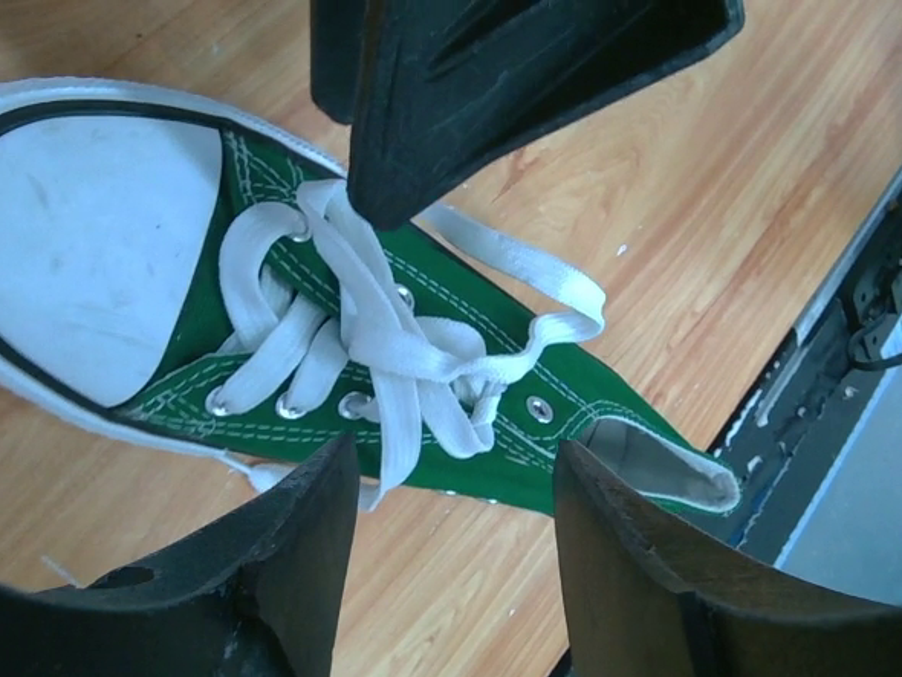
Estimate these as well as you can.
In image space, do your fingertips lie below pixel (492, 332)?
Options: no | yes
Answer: yes
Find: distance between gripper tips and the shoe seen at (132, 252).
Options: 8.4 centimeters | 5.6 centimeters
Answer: 8.4 centimeters
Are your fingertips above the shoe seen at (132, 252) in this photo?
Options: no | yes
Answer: no
